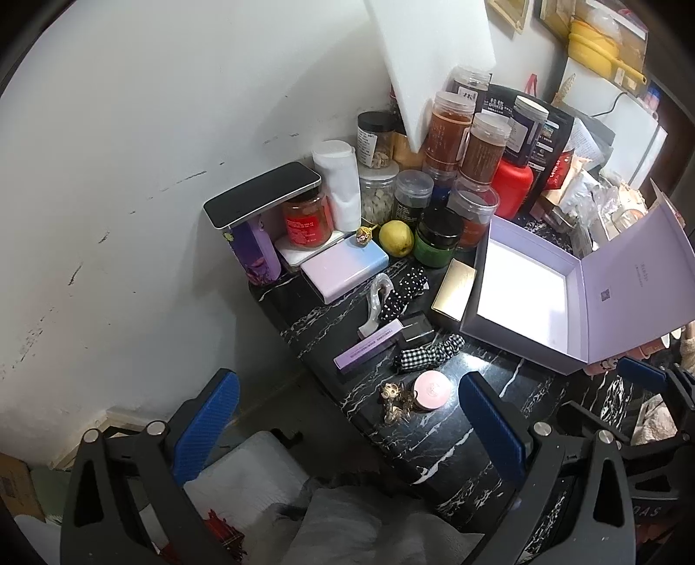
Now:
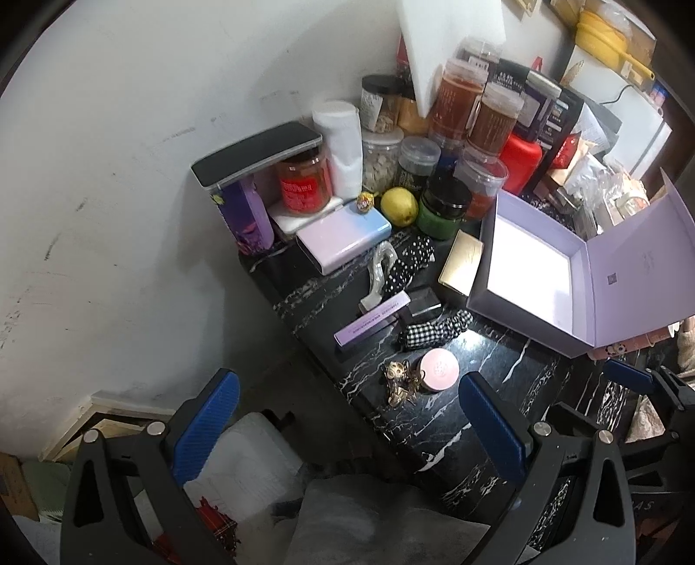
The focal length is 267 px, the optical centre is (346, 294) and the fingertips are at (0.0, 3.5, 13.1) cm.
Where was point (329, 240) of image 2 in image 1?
[331, 272]
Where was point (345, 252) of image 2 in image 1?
[346, 283]
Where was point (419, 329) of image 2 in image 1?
[413, 353]
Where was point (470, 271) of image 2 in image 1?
[462, 297]
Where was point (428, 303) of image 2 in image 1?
[422, 329]
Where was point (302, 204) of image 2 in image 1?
[306, 239]
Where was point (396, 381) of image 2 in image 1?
[391, 400]
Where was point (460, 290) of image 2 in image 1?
[453, 316]
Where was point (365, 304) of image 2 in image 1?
[363, 331]
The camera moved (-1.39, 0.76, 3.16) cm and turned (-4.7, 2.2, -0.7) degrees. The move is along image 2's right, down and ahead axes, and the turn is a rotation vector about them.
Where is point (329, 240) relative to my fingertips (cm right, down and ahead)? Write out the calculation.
In image 1: (331, 272)
Lens distortion: small
With the camera's turn undone = (331, 272) rotated by (4.7, -2.2, 0.7) degrees = (321, 249)
Shift in y = 249 − 240 = 9 px, too small to triangulate
Estimated depth ≈ 34.2 cm
Right of the camera = (x − centre x) × depth / focal length = (329 − 346) × 34.2 / 267 = -2.2 cm
Down from the camera = (y − centre y) × depth / focal length = (240 − 294) × 34.2 / 267 = -6.9 cm
Offset = (right, down, depth) − fingertips = (-2.2, -6.9, 34.2) − (0.0, 3.5, 13.1) = (-2.2, -10.4, 21.1) cm
Between the fingers? no
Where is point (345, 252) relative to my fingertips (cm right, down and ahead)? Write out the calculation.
In image 1: (346, 283)
Lens distortion: small
With the camera's turn undone = (346, 283) rotated by (4.7, -2.2, 0.7) degrees = (336, 261)
Shift in x = 336 − 345 = -9 px, too small to triangulate
Estimated depth ≈ 33.8 cm
Right of the camera = (x − centre x) × depth / focal length = (345 − 346) × 33.8 / 267 = -0.1 cm
Down from the camera = (y − centre y) × depth / focal length = (252 − 294) × 33.8 / 267 = -5.3 cm
Offset = (right, down, depth) − fingertips = (-0.1, -5.3, 33.8) − (0.0, 3.5, 13.1) = (-0.1, -8.8, 20.7) cm
Between the fingers? no
